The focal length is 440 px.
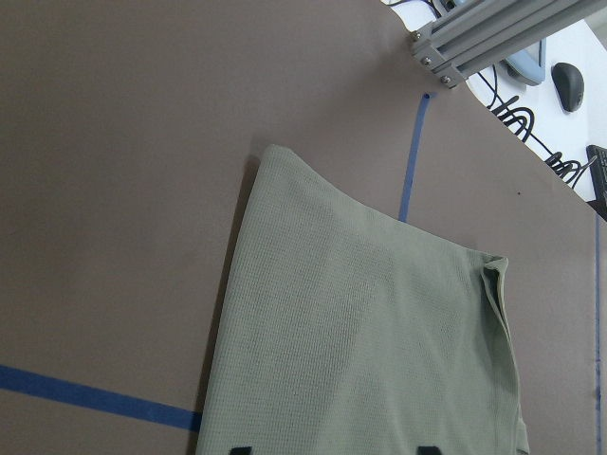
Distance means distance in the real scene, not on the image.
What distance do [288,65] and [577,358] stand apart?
19.68 inches

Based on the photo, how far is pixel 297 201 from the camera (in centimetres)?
33.1

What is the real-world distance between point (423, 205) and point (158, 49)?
0.872 feet

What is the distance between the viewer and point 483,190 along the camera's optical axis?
49.1 cm

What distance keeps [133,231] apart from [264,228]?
8.9 centimetres

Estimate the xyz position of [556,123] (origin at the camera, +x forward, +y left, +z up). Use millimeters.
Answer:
(900, -516, 218)

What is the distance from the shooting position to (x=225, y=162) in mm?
302

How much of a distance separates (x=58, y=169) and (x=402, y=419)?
0.30 meters

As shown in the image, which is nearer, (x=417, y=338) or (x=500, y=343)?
(x=417, y=338)

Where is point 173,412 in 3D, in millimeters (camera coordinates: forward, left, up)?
(251, 75, -104)

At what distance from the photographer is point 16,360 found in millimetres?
212

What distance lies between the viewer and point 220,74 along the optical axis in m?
0.31

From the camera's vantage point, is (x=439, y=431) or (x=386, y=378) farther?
(x=439, y=431)

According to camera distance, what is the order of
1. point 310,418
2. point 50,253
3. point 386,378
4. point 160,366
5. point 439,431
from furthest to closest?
1. point 439,431
2. point 386,378
3. point 310,418
4. point 160,366
5. point 50,253

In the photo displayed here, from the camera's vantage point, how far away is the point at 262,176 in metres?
0.32

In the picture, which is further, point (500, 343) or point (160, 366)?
point (500, 343)

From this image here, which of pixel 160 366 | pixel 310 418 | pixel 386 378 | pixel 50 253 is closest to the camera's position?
pixel 50 253

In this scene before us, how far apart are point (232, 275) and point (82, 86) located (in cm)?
14.3

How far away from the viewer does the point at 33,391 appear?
214 millimetres

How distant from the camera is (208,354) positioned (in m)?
0.27

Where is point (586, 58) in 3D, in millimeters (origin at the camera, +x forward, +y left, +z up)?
(1087, -700, 426)

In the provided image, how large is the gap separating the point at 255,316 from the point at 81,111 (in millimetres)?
162

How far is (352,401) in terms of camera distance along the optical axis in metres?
0.33
